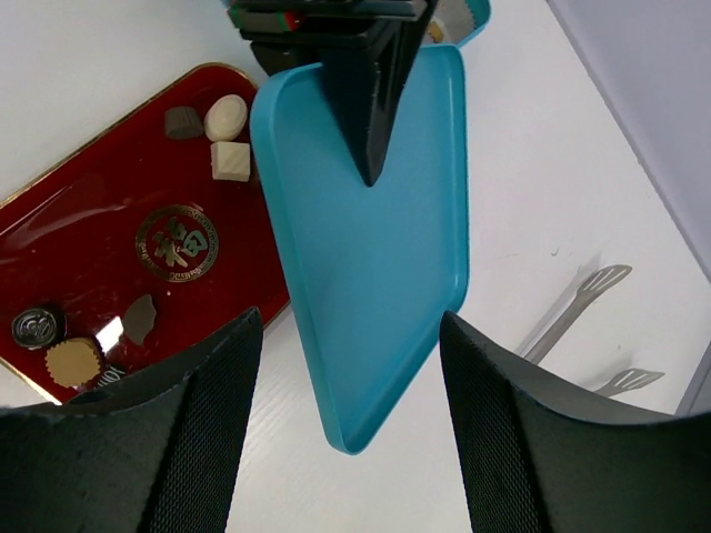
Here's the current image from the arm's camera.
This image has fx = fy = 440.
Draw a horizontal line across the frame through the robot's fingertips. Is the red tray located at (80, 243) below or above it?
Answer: In the frame, the red tray located at (80, 243) is above the robot's fingertips.
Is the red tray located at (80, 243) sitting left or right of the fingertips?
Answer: Left!
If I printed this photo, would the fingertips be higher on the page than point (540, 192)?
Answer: No.
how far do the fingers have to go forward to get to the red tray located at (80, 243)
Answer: Estimated 10.9 cm.
